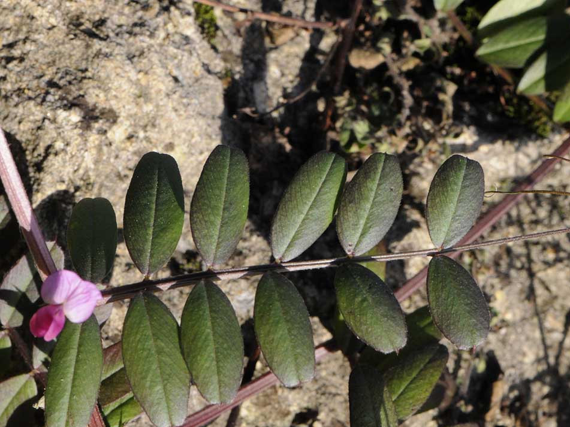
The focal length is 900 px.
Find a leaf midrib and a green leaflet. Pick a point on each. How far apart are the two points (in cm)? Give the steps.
Leaf midrib: at (157, 363), depth ≈ 13.8 cm
Green leaflet: at (155, 361), depth ≈ 13.8 cm
Gap in the image plane ≈ 0.0 cm
Depth gap = 13.8 − 13.8 = 0.0 cm
Total distance = √(gap in the image plane² + depth gap²) = √(0.0² + 0.0²) = 0.0 cm
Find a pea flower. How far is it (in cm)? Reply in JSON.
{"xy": [63, 303], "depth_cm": 13.3}
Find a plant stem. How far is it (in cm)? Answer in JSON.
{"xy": [316, 266], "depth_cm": 14.7}
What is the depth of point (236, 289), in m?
0.178
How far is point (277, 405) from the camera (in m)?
0.180
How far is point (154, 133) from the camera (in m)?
0.174
